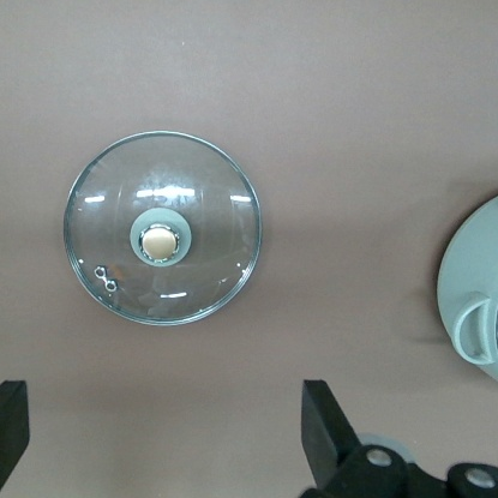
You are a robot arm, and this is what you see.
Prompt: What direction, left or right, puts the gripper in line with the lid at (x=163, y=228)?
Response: left

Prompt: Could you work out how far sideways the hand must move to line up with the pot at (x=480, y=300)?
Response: right: 29.9 centimeters

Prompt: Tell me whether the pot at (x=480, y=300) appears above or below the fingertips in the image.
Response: above

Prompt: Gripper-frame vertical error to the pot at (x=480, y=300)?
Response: down: 5.1 centimeters

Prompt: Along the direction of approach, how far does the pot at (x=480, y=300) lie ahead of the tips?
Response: 30.2 centimeters

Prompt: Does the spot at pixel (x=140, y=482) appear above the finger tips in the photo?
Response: no

